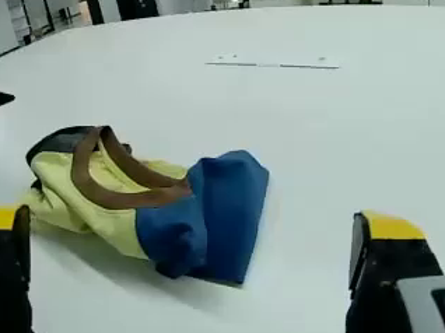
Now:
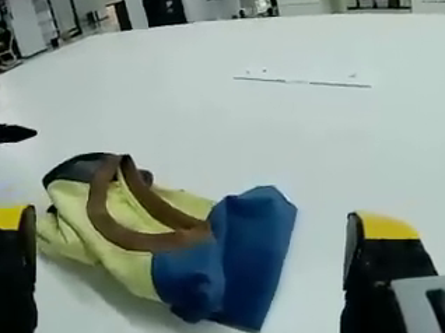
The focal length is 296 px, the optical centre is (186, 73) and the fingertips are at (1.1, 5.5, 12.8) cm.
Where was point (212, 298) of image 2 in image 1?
[195, 248]
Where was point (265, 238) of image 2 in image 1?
[240, 197]
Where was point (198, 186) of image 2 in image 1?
[174, 157]
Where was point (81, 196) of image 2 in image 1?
[65, 165]
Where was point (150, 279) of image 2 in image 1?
[134, 234]
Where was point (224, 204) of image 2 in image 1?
[200, 165]
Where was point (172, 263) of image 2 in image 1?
[155, 216]
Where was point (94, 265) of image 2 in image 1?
[79, 230]
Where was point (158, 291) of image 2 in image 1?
[143, 247]
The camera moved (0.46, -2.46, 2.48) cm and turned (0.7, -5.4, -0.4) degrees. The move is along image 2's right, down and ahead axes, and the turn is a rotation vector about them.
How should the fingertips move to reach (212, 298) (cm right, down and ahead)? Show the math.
Same point in image 1: (195, 248)
Lens distortion: too large to triangulate
Estimated depth ≈ 15.5 cm
Right of the camera ≈ 1.7 cm
Down from the camera ≈ 15.0 cm
Offset = (right, down, depth) - fingertips = (1.7, 15.0, 15.5) - (1.1, 5.5, 12.8) = (0.6, 9.5, 2.7) cm
Is that point where the fingertips would close? no
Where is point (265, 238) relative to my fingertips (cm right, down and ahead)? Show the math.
Same point in image 1: (240, 197)
Lens distortion: too large to triangulate
Estimated depth ≈ 21.0 cm
Right of the camera ≈ 6.4 cm
Down from the camera ≈ 13.6 cm
Offset = (right, down, depth) - fingertips = (6.4, 13.6, 21.0) - (1.1, 5.5, 12.8) = (5.3, 8.1, 8.2) cm
Is that point where the fingertips would close? no
